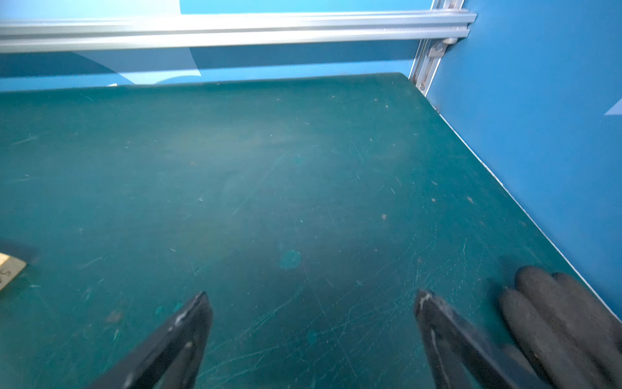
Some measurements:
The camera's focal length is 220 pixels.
To aim straight at the black glove at x=565, y=320, how far up or down in the gripper's own frame should the gripper travel? Round it. Write numbers in words.
Two inches down.
would 2 inches of forward travel leave the gripper short of the black glove at x=565, y=320
(Y/N)
N.
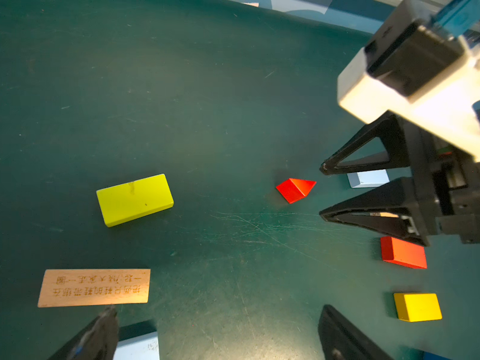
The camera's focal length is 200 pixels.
would 6 inches of forward travel leave the gripper short of the lime green bar at x=136, y=200
(Y/N)
N.
